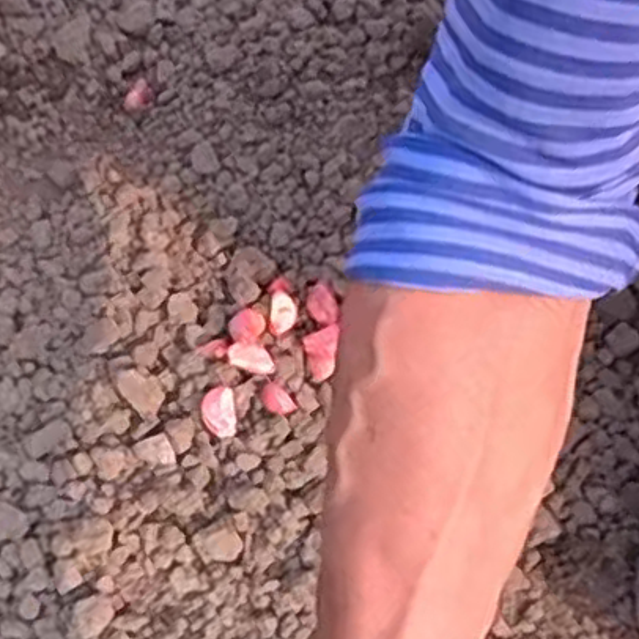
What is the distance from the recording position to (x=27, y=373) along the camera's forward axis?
1.949 ft

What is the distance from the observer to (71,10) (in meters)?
0.709

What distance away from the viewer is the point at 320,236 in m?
0.652

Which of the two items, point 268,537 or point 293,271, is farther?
point 293,271

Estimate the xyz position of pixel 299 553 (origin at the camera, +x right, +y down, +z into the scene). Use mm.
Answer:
(-12, 137, 553)

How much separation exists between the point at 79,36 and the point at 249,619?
440 mm

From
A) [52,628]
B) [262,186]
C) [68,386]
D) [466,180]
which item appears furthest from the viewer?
[262,186]

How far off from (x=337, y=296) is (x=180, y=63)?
0.740 ft

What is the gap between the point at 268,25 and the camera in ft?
2.327

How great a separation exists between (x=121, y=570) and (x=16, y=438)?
106mm

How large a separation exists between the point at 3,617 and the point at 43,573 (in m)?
0.032

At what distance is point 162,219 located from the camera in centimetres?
64.6

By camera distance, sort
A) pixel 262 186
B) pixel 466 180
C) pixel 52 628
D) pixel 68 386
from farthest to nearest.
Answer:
pixel 262 186, pixel 68 386, pixel 52 628, pixel 466 180

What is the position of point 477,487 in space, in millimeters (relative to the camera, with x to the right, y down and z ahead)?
(52, 55, 313)

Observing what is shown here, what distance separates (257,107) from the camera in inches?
26.96

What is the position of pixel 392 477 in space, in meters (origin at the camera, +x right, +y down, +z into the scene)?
(0.024, 0.052, 0.310)

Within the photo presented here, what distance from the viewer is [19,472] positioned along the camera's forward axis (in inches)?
22.36

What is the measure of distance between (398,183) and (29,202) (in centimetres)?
40.3

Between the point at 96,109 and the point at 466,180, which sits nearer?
the point at 466,180

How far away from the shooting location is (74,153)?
67.5cm

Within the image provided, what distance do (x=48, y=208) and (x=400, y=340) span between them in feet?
1.326

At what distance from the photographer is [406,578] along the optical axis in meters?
0.307

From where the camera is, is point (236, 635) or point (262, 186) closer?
point (236, 635)
